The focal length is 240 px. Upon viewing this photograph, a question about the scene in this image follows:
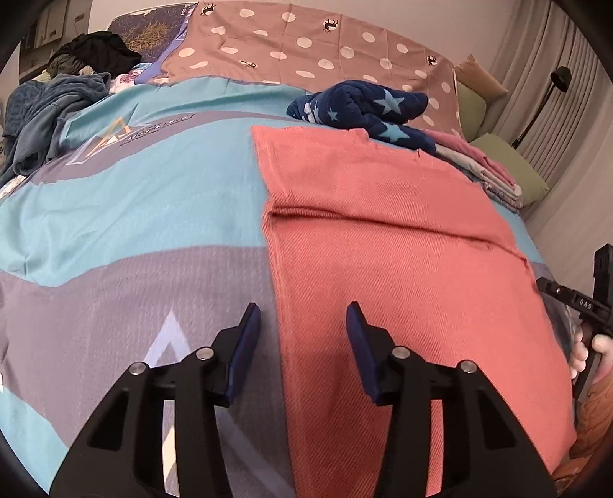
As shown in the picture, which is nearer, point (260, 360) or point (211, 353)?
point (211, 353)

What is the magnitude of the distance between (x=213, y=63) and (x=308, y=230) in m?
0.85

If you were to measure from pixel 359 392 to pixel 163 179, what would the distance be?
0.821 feet

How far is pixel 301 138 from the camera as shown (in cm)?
25.2

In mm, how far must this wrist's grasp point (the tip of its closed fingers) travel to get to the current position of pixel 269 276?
31

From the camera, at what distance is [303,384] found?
0.10 meters

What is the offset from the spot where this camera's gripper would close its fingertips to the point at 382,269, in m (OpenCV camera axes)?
(0.055, -0.020, 0.029)

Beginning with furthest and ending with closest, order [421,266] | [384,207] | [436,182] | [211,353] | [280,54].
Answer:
[280,54] → [436,182] → [384,207] → [421,266] → [211,353]

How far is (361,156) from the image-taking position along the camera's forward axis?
0.26 m

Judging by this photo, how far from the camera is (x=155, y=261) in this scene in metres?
0.14

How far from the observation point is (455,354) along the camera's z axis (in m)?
0.13

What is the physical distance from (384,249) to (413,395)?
0.13 meters

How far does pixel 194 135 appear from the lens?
27.7 centimetres

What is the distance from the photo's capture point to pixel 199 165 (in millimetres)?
214

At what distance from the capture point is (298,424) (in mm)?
90

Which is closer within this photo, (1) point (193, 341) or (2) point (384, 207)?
(1) point (193, 341)

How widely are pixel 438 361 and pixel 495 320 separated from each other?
0.10 meters

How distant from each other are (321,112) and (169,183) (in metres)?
0.31

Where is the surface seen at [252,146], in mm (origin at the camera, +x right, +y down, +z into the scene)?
(-57, -113, 239)

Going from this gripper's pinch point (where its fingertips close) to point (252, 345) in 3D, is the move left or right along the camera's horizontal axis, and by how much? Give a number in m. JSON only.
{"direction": "left", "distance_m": 0.022}

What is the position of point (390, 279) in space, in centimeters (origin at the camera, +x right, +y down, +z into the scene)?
(5.9, 2.1, 15.6)

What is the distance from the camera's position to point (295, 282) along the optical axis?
5.39 inches

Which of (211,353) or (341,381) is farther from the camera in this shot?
(341,381)

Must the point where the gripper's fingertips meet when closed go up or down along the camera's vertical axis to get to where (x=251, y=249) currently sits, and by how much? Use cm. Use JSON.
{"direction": "up", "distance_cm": 3.4}

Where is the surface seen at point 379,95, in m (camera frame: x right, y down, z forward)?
(0.129, -0.262, 0.328)

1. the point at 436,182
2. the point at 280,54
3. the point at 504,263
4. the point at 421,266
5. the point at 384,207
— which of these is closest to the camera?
the point at 421,266

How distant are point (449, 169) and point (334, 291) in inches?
14.03
